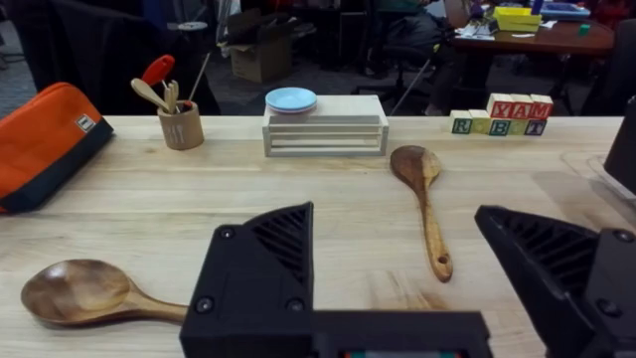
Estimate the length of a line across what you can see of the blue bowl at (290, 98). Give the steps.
Real size: about 7.8 cm
Opposite edges: (265, 98), (316, 98)
Size in the image = 316 - 265 = 51 px
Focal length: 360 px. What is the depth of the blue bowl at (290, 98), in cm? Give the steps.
Depth = focal length * real size / size in the image = 360 * 7.8 / 51 = 55.1 cm
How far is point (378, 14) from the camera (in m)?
2.712
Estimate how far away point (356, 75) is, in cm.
323.8
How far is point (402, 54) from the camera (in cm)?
212.5
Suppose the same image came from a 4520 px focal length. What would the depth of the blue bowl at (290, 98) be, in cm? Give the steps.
Depth = focal length * real size / size in the image = 4520 * 7.8 / 51 = 691.3 cm
